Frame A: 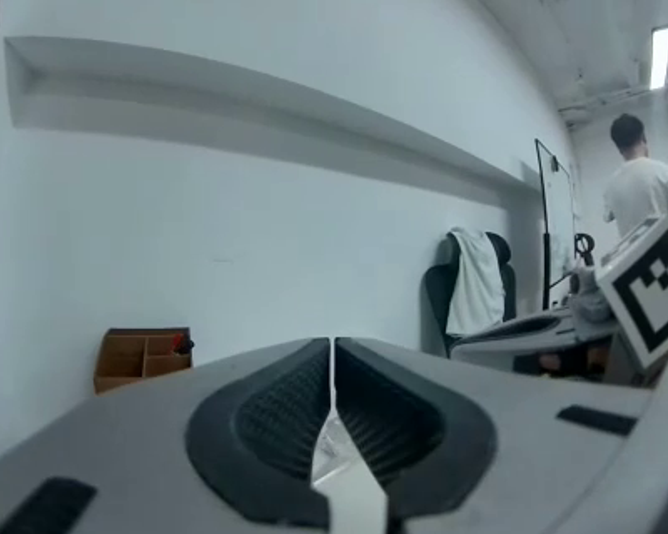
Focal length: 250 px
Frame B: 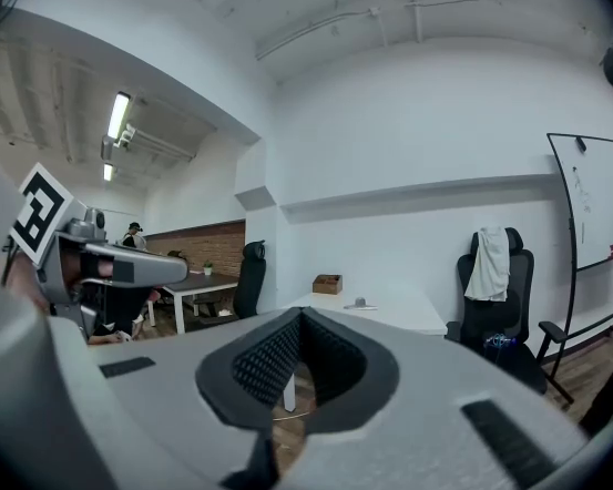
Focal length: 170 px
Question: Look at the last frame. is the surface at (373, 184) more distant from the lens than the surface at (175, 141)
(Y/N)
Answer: N.

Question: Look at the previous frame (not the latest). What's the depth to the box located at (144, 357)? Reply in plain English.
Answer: Approximately 449 millimetres.

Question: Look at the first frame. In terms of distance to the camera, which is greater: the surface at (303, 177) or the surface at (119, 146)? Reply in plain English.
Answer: The surface at (303, 177), by depth.

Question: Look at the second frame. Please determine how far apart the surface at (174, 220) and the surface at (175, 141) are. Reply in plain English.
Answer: About 1572 millimetres.

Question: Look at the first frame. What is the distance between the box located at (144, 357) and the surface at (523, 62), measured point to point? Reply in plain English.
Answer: My estimate is 3535 millimetres.

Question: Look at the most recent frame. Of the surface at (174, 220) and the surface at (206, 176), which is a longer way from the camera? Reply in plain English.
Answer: The more distant is the surface at (174, 220).

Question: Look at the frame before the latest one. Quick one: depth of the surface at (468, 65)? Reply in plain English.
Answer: I'd say 994 millimetres.

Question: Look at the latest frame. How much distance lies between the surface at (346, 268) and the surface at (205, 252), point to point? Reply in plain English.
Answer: It comes to 2140 millimetres.

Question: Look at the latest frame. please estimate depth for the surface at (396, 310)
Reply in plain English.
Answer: It's 837 millimetres away.

